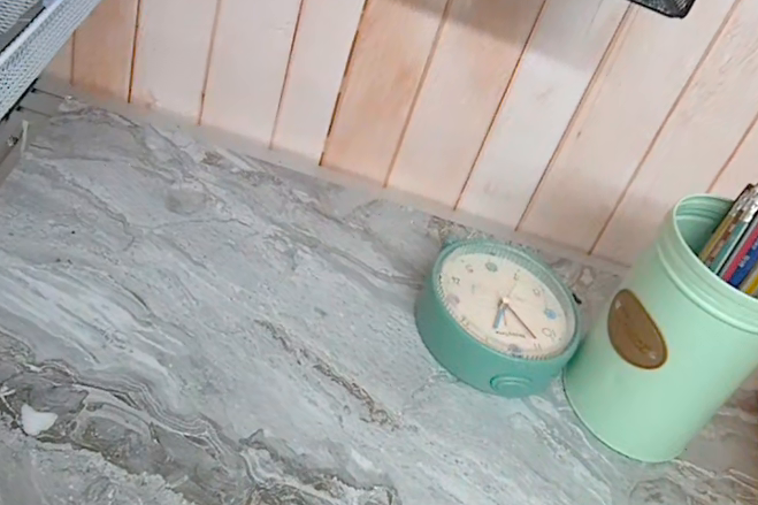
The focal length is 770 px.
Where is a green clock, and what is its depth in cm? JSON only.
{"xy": [495, 308], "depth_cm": 57.4}
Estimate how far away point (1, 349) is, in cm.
48.1
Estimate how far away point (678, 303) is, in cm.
48.5
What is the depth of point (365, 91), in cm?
67.5
